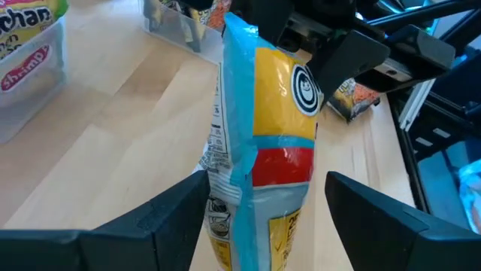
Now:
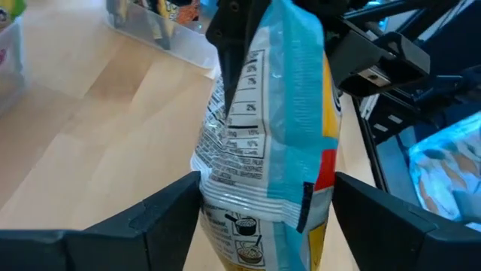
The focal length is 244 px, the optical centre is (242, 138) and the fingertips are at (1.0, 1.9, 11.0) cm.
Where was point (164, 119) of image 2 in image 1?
[189, 118]
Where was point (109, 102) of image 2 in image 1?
[138, 100]
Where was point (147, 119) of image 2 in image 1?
[173, 117]
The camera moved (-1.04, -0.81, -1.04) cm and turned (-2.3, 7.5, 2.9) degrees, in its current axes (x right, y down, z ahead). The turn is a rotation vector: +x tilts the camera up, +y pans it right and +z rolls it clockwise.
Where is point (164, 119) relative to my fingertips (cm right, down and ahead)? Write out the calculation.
Same point in image 1: (189, 118)
Lens distortion: small
Corrected for the turn = (189, 118) rotated by (2.3, -7.5, -2.9) degrees = (153, 111)
Parallax in x = 153 - 164 = -11 px
Pixels from centre = 153 - 242 = -89 px
Depth = (focal length * move right - pixels from centre * move ahead) / parallax = (244 * (-1.04) - (-89) * (-1.04)) / (-11) = (-253.76 - 92.56) / (-11) = -346.32 / (-11) = 31.5 cm
Right of the camera = (x - centre x) * depth / focal length = (164 - 242) * 31.5 / 244 = -10.1 cm
Down from the camera = (y - centre y) * depth / focal length = (119 - 138) * 31.5 / 244 = -2.5 cm
From the fingertips = (right, down, depth) - fingertips = (-10.1, -2.5, 31.5) - (1.0, 1.9, 11.0) = (-11.1, -4.4, 20.5) cm
Is that point where the fingertips would close? no
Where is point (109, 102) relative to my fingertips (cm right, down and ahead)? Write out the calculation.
Same point in image 1: (138, 100)
Lens distortion: small
Corrected for the turn = (138, 100) rotated by (2.3, -7.5, -2.9) degrees = (95, 93)
Parallax in x = 95 - 109 = -14 px
Pixels from centre = 95 - 242 = -147 px
Depth = (focal length * move right - pixels from centre * move ahead) / parallax = (244 * (-1.04) - (-147) * (-1.04)) / (-14) = (-253.76 - 152.88) / (-14) = -406.64 / (-14) = 29.0 cm
Right of the camera ~ -15.9 cm
Down from the camera ~ -4.2 cm
From the fingertips = (right, down, depth) - fingertips = (-15.9, -4.2, 29.0) - (1.0, 1.9, 11.0) = (-16.9, -6.1, 18.0) cm
Is that point where the fingertips would close? no
